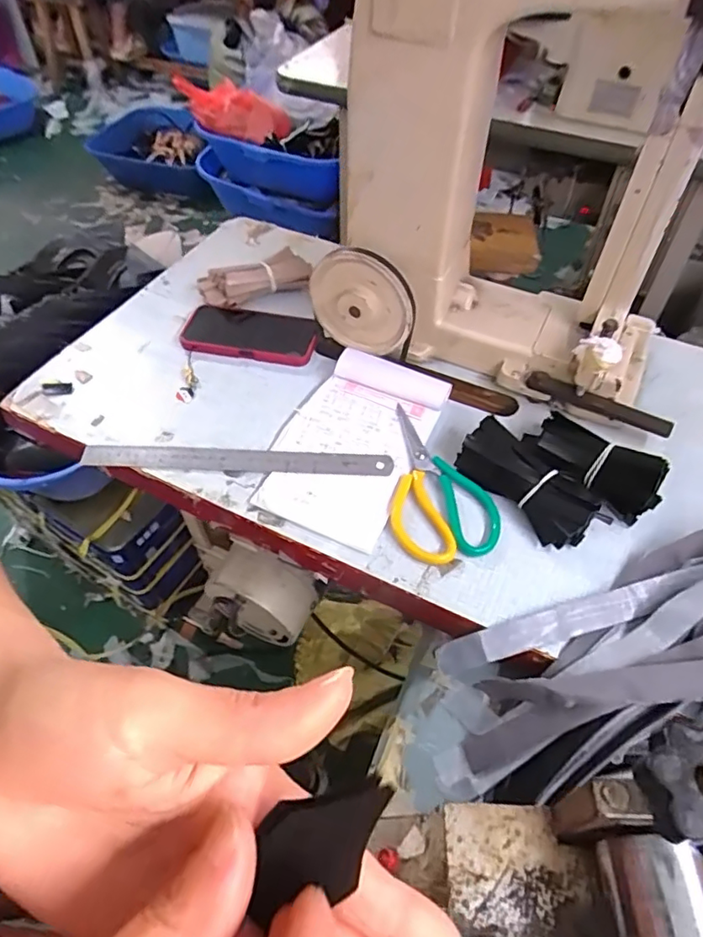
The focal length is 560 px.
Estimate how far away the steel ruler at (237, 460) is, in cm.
59.4
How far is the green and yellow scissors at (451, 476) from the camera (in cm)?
57.1
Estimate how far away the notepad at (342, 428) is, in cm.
60.4
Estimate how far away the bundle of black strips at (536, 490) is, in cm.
55.2
